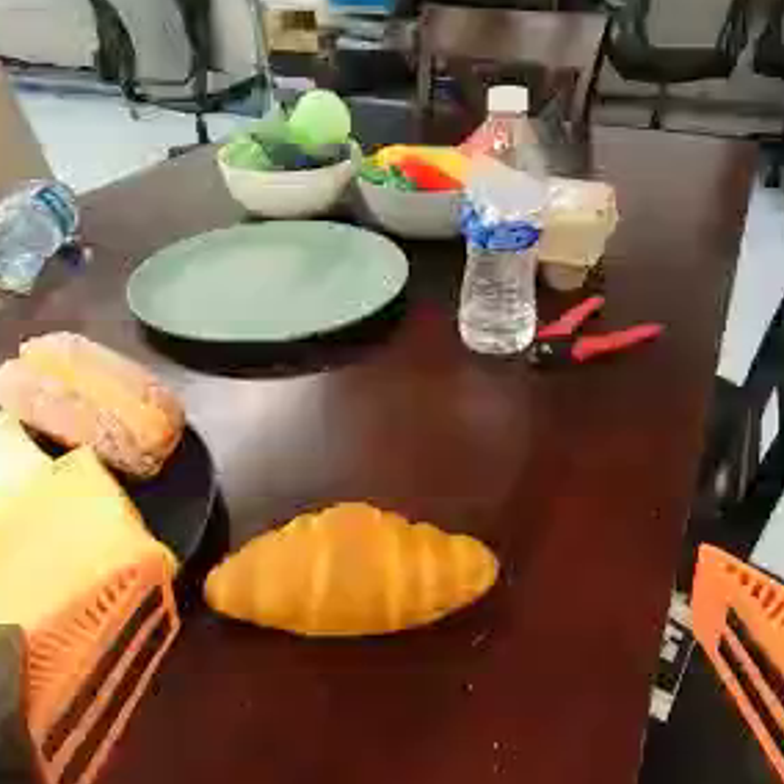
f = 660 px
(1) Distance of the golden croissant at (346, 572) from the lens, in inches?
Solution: That's 12.0 in.
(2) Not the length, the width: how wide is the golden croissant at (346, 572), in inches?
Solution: Looks like 2.5 in.
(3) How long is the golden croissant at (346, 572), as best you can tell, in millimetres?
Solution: I'd put the golden croissant at (346, 572) at 139 mm.
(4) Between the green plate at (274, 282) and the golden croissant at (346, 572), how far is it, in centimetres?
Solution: That's roughly 40.2 cm.
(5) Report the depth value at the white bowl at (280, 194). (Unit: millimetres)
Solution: 724 mm from the camera.
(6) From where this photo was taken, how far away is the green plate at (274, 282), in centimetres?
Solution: About 63.2 cm.
